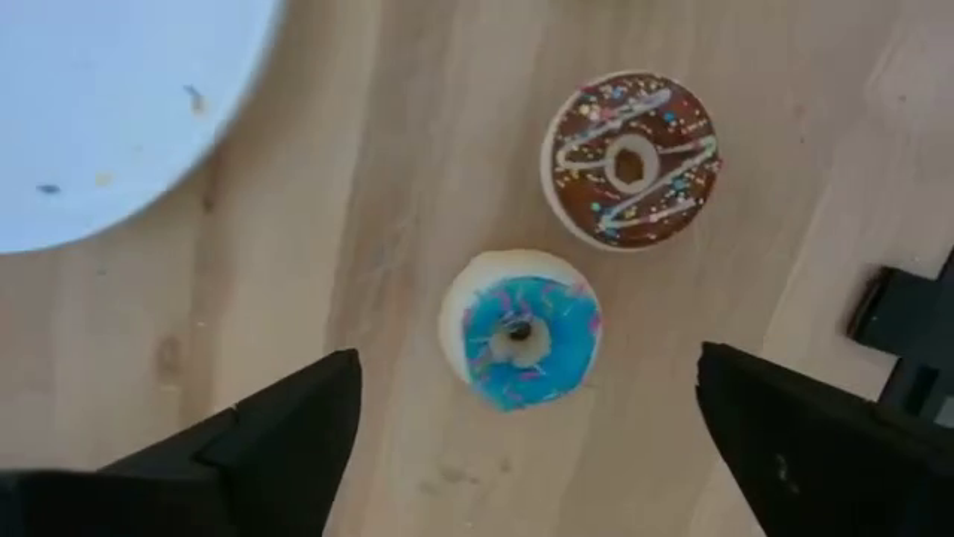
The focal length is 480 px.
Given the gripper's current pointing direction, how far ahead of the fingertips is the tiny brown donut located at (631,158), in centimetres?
Roughly 3.7 cm
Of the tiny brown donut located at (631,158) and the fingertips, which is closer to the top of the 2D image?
The tiny brown donut located at (631,158)
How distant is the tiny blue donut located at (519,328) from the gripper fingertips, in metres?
Roughly 0.031 m
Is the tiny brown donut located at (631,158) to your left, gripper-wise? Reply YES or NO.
NO
